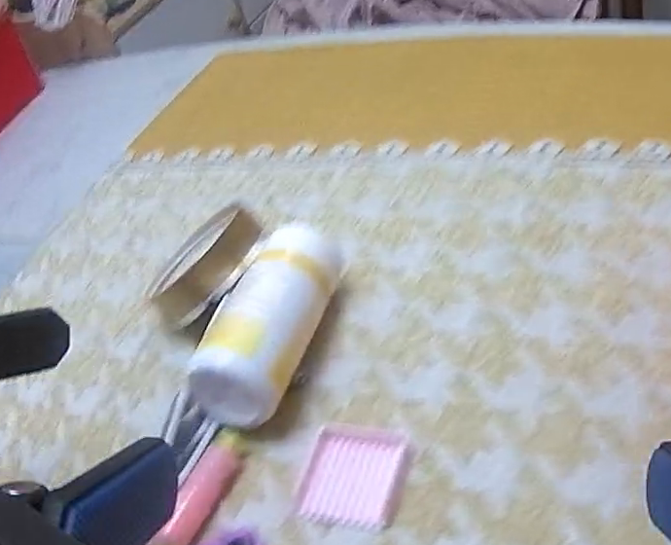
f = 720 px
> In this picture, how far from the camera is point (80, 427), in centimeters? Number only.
37.6
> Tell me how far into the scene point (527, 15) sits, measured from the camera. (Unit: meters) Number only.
0.934
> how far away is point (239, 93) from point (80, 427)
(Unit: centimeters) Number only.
34.9
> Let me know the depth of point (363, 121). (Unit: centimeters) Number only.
52.8
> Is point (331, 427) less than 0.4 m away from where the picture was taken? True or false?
true
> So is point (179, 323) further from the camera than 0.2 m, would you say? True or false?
true
